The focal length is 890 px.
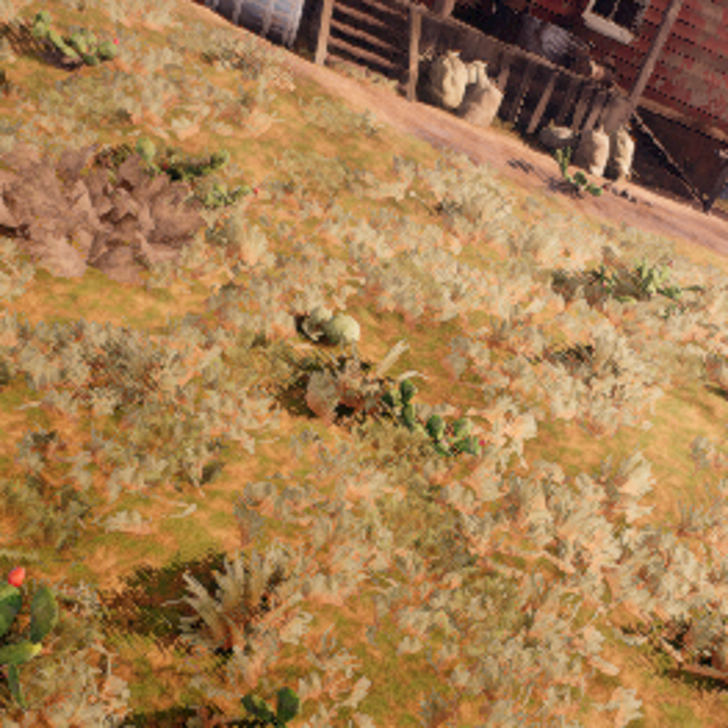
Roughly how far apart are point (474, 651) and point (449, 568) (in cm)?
55

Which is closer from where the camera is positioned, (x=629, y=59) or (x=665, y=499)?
(x=665, y=499)

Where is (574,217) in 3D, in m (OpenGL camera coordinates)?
(2.11, 1.39, -8.89)

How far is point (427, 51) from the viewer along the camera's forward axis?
12.6 metres

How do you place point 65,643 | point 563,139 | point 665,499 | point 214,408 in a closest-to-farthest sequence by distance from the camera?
point 65,643, point 214,408, point 665,499, point 563,139

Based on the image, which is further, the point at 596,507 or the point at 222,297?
the point at 222,297

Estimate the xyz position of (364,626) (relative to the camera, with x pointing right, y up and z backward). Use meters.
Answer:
(0.01, -1.30, -4.21)

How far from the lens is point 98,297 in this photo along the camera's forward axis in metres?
5.96

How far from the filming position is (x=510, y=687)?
13.1 ft

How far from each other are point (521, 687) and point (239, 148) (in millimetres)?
5488

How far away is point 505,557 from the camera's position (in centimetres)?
485

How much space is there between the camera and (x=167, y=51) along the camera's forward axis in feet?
28.8

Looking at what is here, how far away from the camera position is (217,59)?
358 inches

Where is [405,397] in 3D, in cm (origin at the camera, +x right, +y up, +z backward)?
(27, -23, -538)

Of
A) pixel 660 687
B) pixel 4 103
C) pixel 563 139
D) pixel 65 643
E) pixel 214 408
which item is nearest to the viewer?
pixel 65 643

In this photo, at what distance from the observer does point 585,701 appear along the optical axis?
4117mm

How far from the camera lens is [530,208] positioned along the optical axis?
891 centimetres

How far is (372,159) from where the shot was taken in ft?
28.2

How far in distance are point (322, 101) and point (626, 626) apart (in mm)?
6367

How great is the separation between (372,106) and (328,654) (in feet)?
23.5

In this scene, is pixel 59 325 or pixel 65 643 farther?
pixel 59 325

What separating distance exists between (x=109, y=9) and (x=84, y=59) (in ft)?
3.46

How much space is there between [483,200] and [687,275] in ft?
8.02
